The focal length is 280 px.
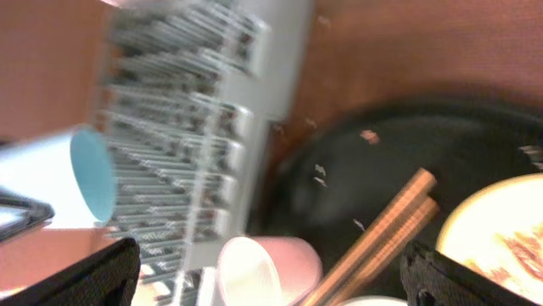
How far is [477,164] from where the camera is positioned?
20.9cm

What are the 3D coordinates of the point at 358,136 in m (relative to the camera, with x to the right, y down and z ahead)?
(0.090, -0.016, 0.279)

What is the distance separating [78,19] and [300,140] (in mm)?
749

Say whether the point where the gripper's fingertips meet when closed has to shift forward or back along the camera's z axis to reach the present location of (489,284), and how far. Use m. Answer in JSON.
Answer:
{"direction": "back", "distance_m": 0.031}

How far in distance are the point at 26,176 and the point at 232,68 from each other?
195mm

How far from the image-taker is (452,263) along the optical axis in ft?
0.242

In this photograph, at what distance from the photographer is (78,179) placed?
0.210 meters

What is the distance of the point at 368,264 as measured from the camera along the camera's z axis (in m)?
0.254

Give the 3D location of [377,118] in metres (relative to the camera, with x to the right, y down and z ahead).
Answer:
(0.103, -0.032, 0.263)

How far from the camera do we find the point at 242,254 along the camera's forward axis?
0.275 metres

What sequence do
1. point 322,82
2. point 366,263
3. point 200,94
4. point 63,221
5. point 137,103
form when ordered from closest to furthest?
point 63,221
point 366,263
point 322,82
point 200,94
point 137,103

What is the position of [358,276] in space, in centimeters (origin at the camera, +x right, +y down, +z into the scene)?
(8.5, 11.7, 25.9)

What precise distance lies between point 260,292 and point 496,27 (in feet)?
1.023

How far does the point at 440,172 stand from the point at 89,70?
860mm

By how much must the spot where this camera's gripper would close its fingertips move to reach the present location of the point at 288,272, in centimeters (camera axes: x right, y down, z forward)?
(1.7, 7.2, 14.9)

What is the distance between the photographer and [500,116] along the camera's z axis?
0.640 ft

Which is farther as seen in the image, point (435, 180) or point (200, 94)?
point (200, 94)

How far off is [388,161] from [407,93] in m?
0.065

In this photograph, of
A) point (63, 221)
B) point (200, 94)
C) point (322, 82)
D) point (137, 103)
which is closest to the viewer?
point (63, 221)

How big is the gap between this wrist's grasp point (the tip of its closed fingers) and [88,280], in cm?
5.2

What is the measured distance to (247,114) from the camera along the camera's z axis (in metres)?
0.313

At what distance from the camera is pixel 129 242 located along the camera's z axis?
9.0cm

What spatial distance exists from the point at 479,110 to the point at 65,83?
0.875m

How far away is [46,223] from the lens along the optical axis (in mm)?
207

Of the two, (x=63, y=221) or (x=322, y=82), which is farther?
(x=322, y=82)

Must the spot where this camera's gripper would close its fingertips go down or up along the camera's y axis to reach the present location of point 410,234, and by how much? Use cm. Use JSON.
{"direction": "down", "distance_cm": 3.5}

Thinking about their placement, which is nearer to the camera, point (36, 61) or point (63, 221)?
point (63, 221)
